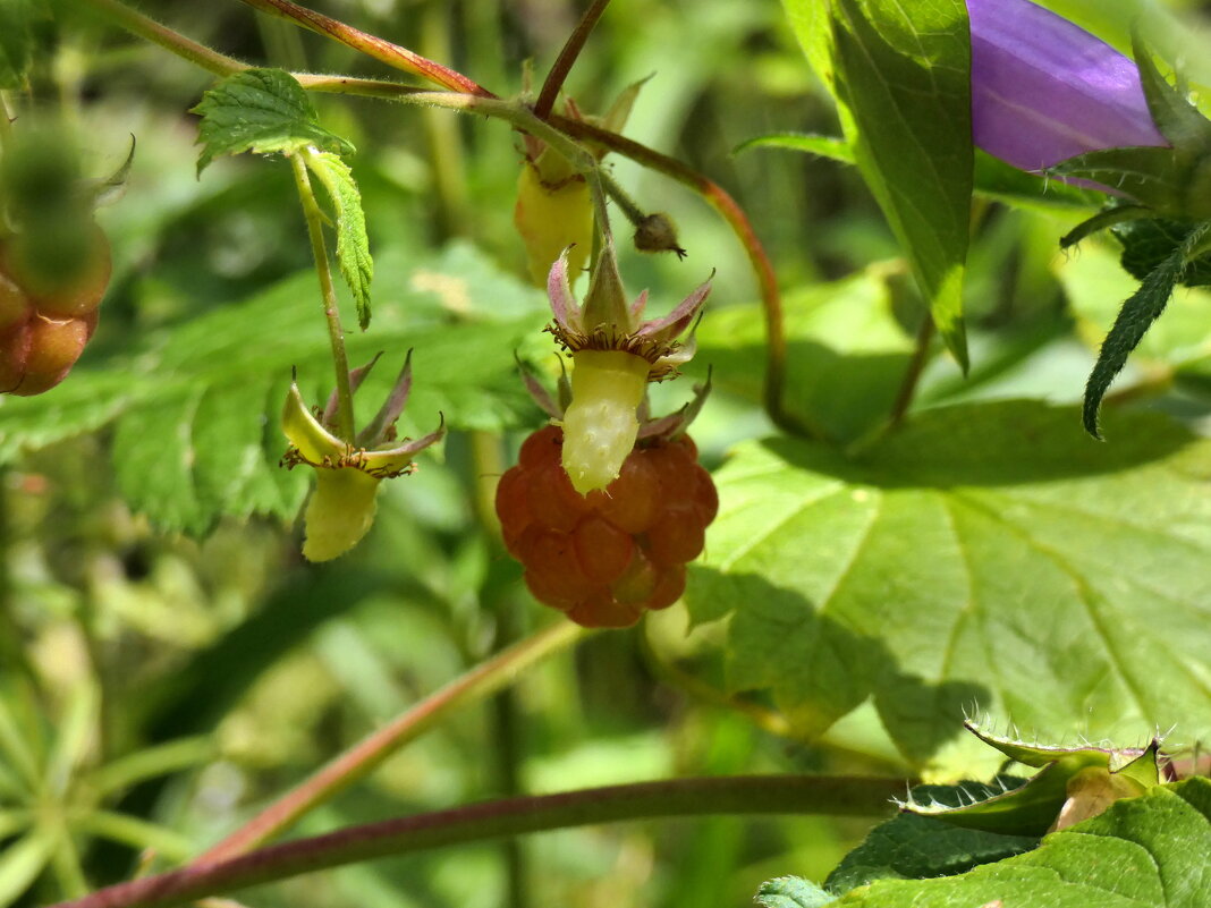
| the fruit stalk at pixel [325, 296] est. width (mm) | 1 |
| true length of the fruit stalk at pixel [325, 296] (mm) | 20 |
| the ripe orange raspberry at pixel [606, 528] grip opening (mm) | 15 |
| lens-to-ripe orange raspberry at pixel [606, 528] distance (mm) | 139 |
